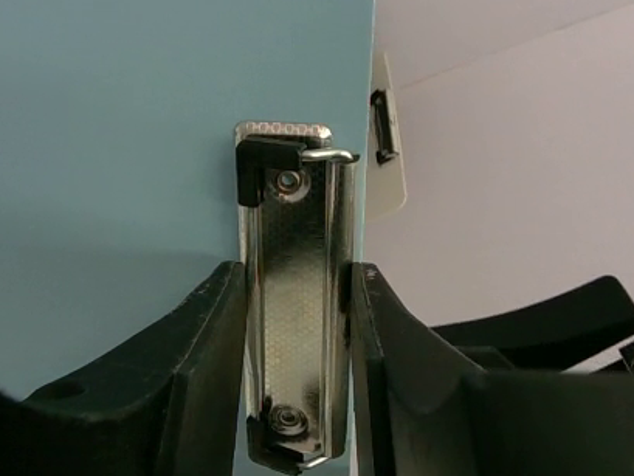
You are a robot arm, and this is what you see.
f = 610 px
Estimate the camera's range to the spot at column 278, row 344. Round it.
6 inches

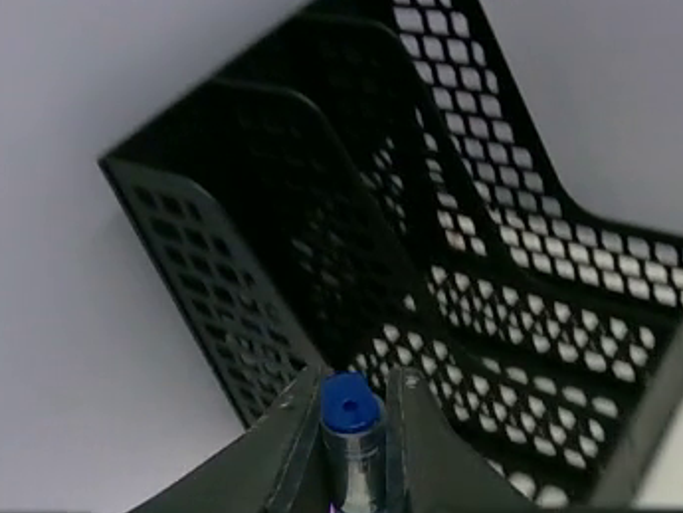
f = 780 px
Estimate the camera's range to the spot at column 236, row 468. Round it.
4 inches

